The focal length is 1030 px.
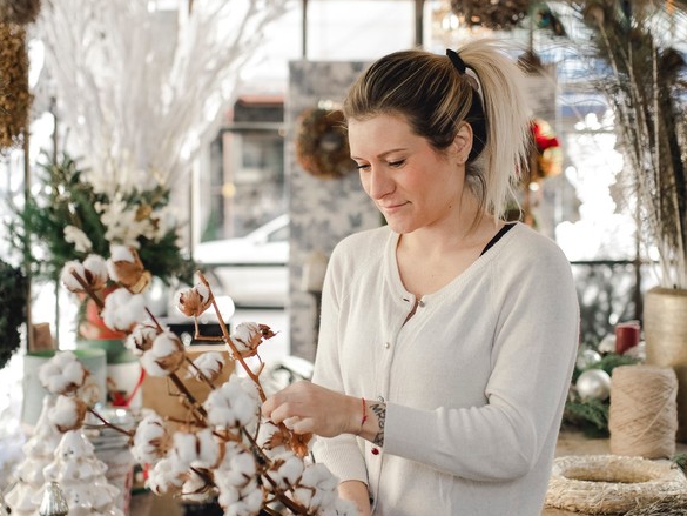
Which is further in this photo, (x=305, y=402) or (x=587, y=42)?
(x=587, y=42)

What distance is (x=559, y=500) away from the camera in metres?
2.12

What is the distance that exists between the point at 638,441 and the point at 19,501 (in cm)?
151

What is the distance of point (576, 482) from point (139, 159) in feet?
8.91

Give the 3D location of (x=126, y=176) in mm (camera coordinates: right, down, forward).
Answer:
(-852, -317, 4002)

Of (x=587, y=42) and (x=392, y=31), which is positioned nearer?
(x=587, y=42)

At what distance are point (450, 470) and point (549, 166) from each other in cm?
451

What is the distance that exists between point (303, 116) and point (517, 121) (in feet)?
16.7

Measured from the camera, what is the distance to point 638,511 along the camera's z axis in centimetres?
202

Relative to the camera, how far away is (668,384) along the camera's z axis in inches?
97.9

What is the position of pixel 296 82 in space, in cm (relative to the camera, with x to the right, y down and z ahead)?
(-31, -115, 677)

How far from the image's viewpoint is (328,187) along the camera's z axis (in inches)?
264

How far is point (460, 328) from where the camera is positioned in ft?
5.03

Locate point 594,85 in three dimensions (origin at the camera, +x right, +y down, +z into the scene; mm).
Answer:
(659, -453, 2724)

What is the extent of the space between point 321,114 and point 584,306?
7.33 ft

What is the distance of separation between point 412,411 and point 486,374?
0.17m

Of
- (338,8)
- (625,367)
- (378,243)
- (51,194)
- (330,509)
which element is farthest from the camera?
(338,8)

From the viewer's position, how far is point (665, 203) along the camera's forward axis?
9.06 feet

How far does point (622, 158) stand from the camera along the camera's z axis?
281 cm

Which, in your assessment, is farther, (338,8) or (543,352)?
(338,8)

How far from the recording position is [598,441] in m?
2.78

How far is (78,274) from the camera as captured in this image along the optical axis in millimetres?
1047

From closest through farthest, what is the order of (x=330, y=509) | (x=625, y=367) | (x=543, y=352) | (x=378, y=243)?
(x=330, y=509)
(x=543, y=352)
(x=378, y=243)
(x=625, y=367)
